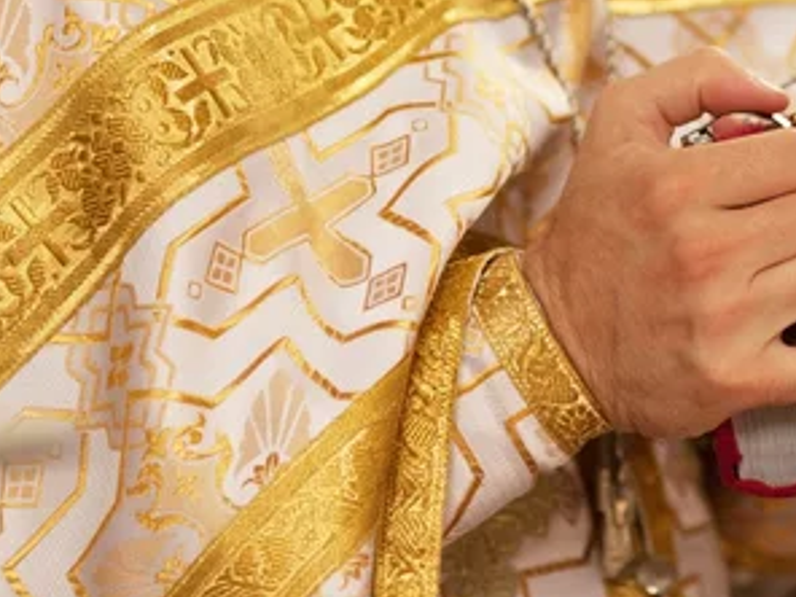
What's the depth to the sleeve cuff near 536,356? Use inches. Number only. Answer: 38.6
